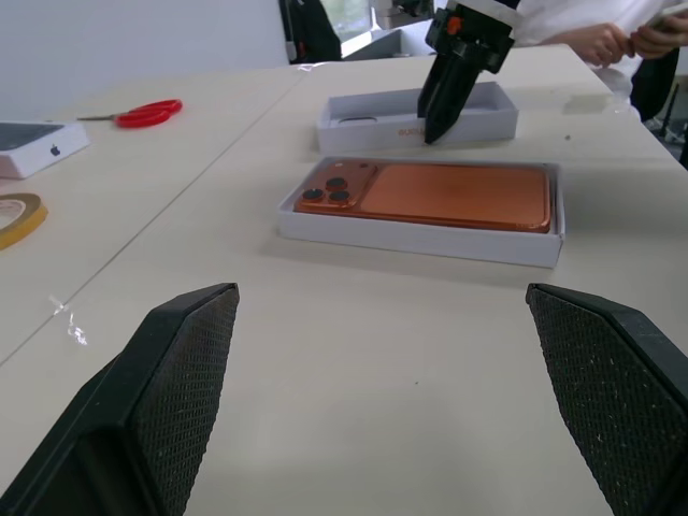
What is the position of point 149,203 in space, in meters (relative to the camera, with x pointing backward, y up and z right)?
(-0.372, 0.050, -0.170)

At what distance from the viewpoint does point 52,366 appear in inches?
8.91

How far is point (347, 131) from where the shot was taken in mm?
402

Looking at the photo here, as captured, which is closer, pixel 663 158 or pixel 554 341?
pixel 554 341

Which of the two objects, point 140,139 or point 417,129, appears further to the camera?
point 140,139

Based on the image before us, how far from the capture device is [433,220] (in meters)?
0.258

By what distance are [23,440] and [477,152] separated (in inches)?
14.46

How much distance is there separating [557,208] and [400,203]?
94mm

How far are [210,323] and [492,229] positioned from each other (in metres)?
0.200

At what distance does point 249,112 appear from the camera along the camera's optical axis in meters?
0.556

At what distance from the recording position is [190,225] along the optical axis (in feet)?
1.083

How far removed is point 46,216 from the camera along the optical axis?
38.0 centimetres

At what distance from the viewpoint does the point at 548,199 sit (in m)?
0.256

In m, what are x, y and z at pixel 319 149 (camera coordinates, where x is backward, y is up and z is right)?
(-0.421, 0.110, -0.023)

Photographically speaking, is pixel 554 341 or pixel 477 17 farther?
pixel 477 17

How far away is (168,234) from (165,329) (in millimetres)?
274

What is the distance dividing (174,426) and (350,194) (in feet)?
0.776

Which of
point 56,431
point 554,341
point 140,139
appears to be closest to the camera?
point 56,431

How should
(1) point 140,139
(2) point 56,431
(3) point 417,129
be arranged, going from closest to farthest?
(2) point 56,431 < (3) point 417,129 < (1) point 140,139

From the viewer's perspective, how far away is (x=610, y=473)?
7.1 centimetres

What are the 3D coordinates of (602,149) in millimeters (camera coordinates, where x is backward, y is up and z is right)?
(-350, 93, 216)

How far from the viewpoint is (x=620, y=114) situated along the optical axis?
40.9 centimetres

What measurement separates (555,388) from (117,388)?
0.085 m
